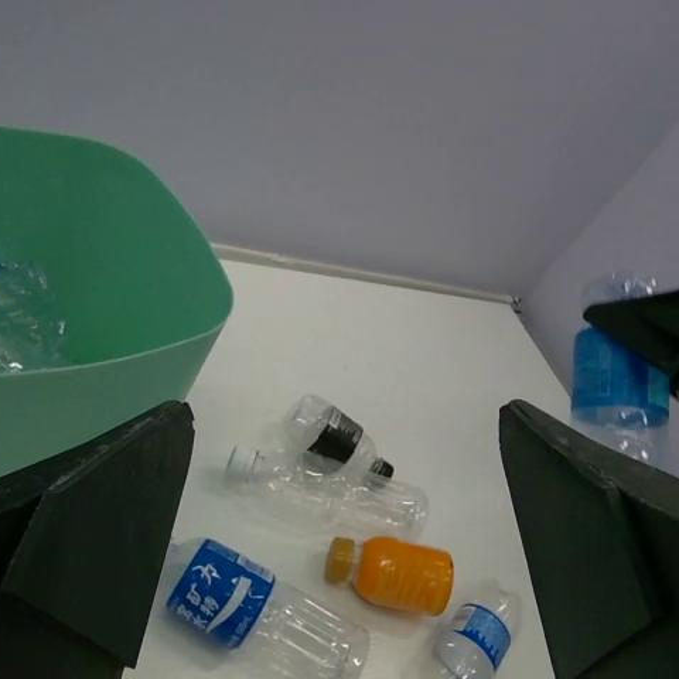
how much do we shift the wrist sideways to center the fingers on the mint-green bin near <67, 204>
Roughly is fine. Answer: Close to 22 centimeters left.
In this wrist-cam shot, is the white-capped bottle near <471, 647> on the left or the right side of the fingers? Answer: right
Estimate the left/right move needed to align the gripper with the orange bottle near <402, 576>. Roughly is fine. Answer: Around 4 centimeters right.
Would the hand remain short of the orange bottle near <402, 576> following a 10 centimeters forward move along its axis? Answer: No.
The white-capped bottle near <471, 647>: still ahead of the fingertips after they advance 1 centimeter in the direction they face? Answer: Yes.
